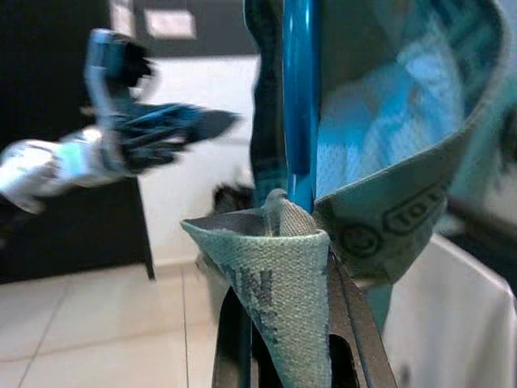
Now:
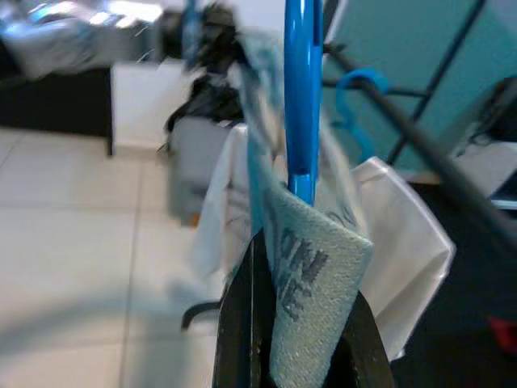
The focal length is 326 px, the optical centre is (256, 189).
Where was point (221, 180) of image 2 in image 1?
hidden
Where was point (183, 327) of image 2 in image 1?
out of view
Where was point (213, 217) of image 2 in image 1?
hidden
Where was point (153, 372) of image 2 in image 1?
out of view
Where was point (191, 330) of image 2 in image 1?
out of view
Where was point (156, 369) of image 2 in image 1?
out of view
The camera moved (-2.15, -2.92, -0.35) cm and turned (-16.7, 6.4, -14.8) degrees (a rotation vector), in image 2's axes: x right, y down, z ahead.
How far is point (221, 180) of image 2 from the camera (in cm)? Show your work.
In image 1: hidden, so can't triangulate
Depth by eye ≈ 61.2 cm
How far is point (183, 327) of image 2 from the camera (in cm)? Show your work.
In image 1: out of view, so can't triangulate
Depth by eye ≈ 103.2 cm
